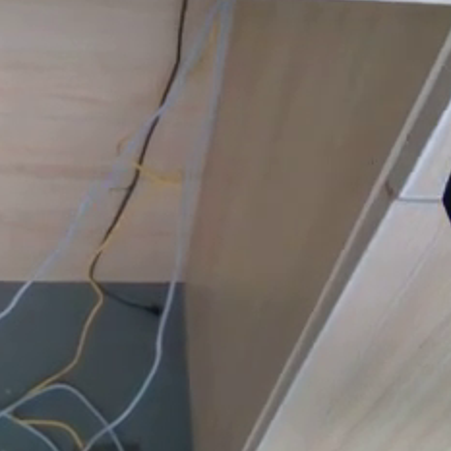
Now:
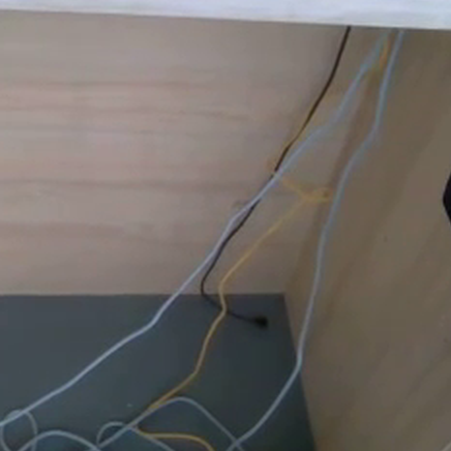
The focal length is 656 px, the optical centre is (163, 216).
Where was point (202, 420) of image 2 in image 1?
[78, 407]
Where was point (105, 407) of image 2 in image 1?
out of view
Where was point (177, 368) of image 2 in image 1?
[60, 355]
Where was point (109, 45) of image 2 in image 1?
out of view
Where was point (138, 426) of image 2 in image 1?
[13, 413]
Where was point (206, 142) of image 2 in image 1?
[66, 125]
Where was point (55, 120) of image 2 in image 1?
out of view
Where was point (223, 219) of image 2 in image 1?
[101, 205]
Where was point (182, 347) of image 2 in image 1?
[69, 334]
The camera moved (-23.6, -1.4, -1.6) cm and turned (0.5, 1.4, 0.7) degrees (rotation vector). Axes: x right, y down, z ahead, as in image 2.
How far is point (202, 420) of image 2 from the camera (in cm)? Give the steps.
In image 1: (78, 407)
Lens distortion: small
Without the rotation = (78, 407) rotated by (-0.5, -1.4, -0.7) degrees = (64, 415)
Shift in x = 64 - 202 = -138 px
Pixels from centre = 64 - 163 = -99 px
Depth = (focal length * move right - pixels from centre * move ahead) / shift = (656 * (-23.6) - (-99) * (-1.6)) / (-138) = (-15481.6 - 158.4) / (-138) = -15640 / (-138) = 113.3 cm
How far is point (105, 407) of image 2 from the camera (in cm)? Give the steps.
In image 1: out of view, so can't triangulate
Estimated depth ≈ 113.8 cm
